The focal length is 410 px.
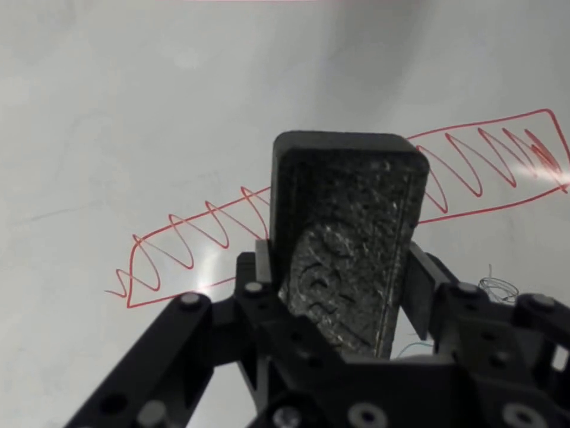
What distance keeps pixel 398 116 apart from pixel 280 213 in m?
0.201

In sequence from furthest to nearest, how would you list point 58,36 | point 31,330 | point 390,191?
point 31,330 > point 58,36 > point 390,191

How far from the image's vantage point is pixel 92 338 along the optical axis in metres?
0.332

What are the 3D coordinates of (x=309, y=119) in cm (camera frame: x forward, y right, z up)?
(30.6, 1.7, 7.1)

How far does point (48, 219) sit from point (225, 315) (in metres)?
0.253

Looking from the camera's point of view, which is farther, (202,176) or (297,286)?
(202,176)

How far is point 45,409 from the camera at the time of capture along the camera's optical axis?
0.345m

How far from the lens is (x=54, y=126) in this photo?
29.2 cm

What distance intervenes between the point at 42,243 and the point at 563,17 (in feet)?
1.382

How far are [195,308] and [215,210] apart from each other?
8.17 inches

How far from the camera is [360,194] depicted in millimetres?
141

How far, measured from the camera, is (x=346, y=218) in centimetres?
14.4

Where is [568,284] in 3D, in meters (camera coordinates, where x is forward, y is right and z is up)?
(0.349, 0.229, -0.057)

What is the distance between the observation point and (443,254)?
0.337 metres

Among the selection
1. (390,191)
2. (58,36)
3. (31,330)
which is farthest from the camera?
(31,330)

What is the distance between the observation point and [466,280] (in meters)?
0.345

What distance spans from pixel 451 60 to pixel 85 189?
0.290 meters

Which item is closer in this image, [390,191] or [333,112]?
[390,191]

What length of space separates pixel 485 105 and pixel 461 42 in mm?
49

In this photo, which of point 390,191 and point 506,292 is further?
point 506,292

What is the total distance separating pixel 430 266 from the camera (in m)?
0.146

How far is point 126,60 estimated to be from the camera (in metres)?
0.287

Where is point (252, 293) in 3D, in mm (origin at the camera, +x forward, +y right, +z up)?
(122, -10, -24)
